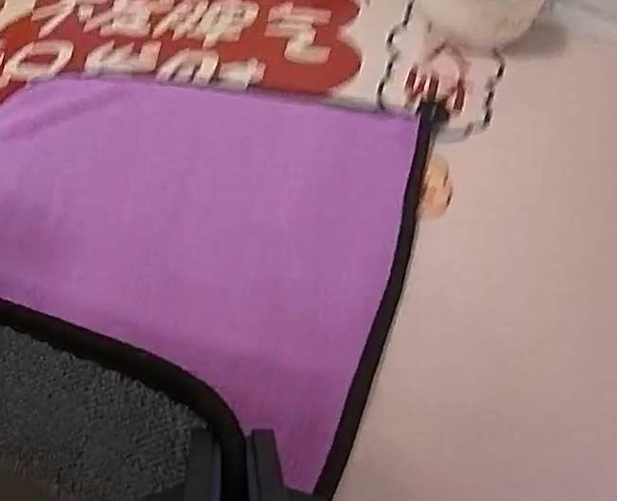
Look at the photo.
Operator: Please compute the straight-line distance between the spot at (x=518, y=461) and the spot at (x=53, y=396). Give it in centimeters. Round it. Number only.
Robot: 18
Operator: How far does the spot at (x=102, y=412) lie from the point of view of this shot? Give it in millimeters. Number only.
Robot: 125
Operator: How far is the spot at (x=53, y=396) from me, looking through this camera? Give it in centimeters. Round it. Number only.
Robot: 13
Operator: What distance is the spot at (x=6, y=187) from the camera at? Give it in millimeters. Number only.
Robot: 301
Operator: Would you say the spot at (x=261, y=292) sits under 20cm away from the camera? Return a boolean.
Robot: false
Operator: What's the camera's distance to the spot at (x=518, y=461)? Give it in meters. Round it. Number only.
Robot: 0.21
